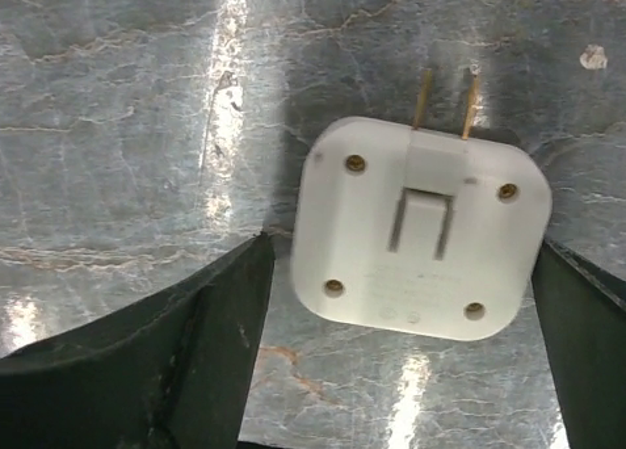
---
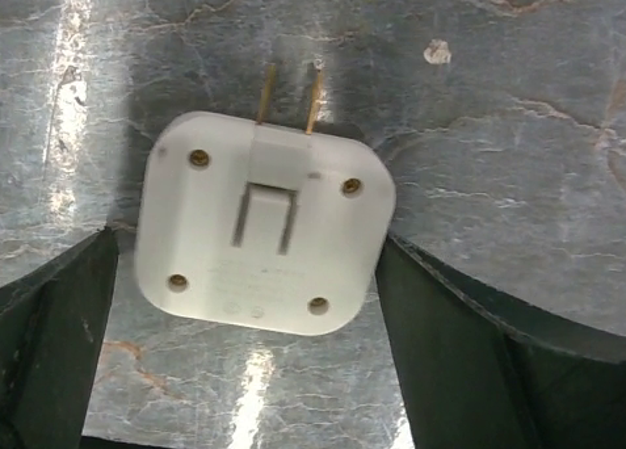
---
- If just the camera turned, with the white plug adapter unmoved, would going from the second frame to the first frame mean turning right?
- No
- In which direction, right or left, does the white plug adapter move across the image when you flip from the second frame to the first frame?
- Right
